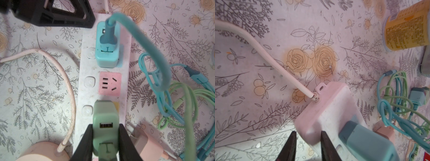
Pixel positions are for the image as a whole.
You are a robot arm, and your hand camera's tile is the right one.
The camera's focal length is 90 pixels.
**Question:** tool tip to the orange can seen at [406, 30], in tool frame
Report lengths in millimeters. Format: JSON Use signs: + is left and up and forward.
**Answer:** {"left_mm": -178, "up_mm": 96, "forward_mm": 124}

